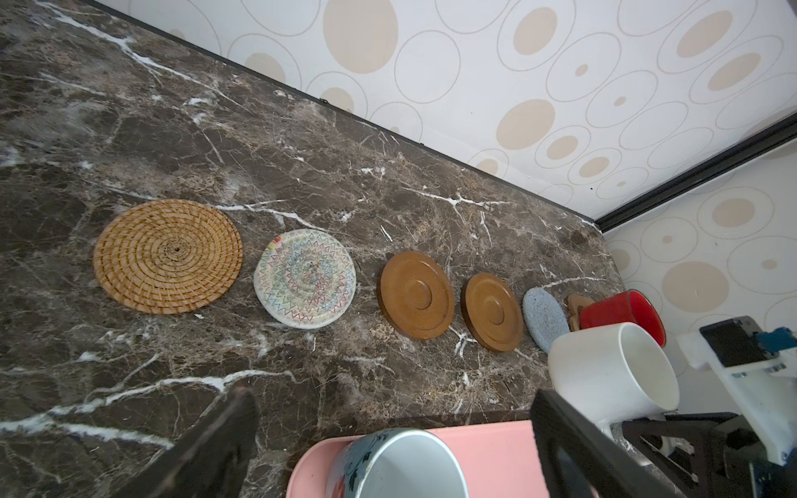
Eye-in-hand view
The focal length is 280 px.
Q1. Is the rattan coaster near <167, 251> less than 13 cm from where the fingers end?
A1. nope

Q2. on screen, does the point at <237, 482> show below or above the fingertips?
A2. below

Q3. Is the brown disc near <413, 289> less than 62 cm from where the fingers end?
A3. yep

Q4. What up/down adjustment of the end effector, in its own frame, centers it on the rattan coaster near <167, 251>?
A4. down 2.6 cm

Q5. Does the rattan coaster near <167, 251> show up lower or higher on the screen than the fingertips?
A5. higher

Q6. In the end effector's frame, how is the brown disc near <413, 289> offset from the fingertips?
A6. right 2.7 cm, down 11.5 cm, forward 23.7 cm

